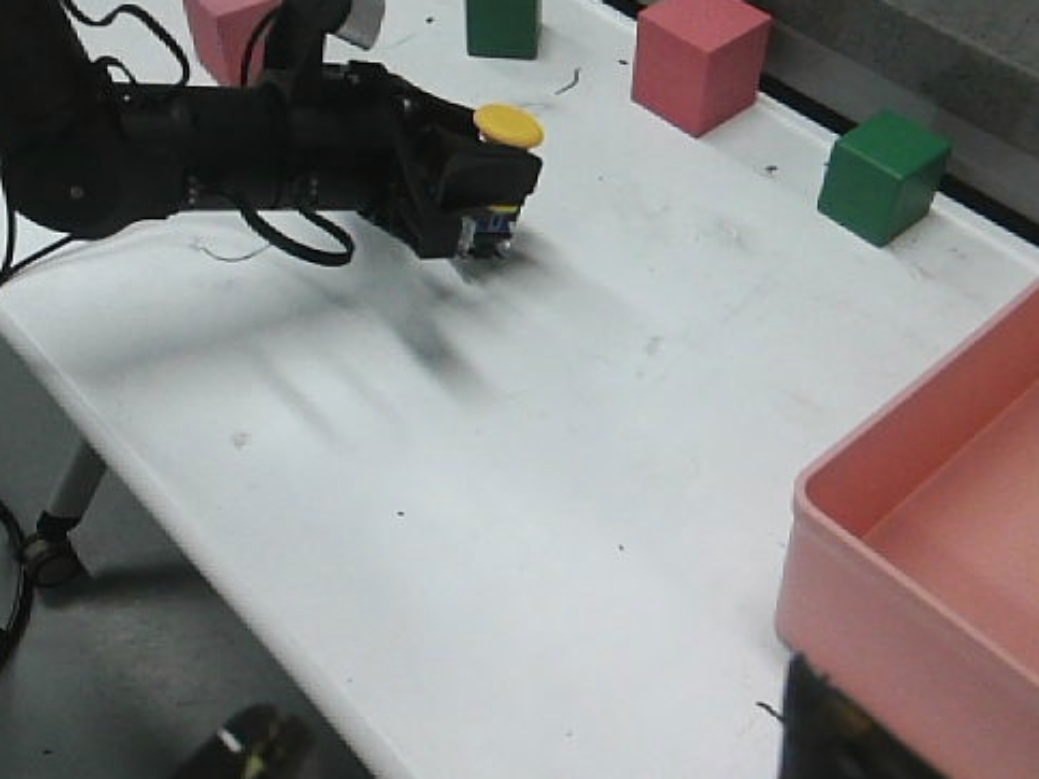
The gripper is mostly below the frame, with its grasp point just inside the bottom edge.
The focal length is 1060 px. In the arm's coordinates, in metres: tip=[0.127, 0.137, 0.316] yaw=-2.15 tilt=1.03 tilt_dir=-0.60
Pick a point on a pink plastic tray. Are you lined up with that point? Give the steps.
Pink plastic tray: pixel (1003, 562)
Where the gripper would land if it went straight down: below the image
Offset right in the image ≈ 0.218 m
Offset up in the image ≈ 0.225 m
Image right, in the arm's axes = (cos(yaw), sin(yaw)) = (cos(-2.15), sin(-2.15)) = (-0.547, -0.837)
Image up, in the arm's axes = (-sin(yaw), cos(yaw)) = (0.837, -0.547)
Move = offset right × image right + offset up × image up = 0.218 × (-0.547, -0.837) + 0.225 × (0.837, -0.547) = (0.069, -0.306) m
Target = tip + move = (0.127, 0.137) + (0.069, -0.306) = (0.196, -0.169) m
Distance to move = √(0.069² + (-0.306)²) = 0.314 m
Lined up (within 0.02 m)? 0.314 ≥ 0.02, so no
